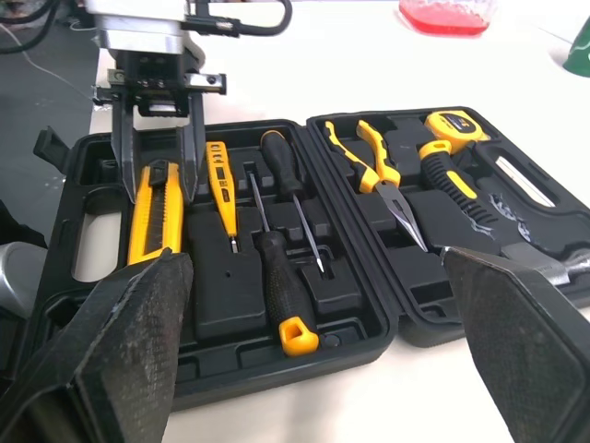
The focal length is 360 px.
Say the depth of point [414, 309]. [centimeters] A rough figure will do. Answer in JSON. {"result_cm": 20}
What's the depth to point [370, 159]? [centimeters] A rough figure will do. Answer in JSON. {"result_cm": 30}
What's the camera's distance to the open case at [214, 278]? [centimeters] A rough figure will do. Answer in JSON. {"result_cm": 20}
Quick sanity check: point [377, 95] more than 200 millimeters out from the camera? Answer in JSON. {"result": true}
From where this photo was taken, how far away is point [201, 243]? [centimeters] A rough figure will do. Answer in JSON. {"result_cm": 22}
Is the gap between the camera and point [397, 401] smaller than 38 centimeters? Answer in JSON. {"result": true}
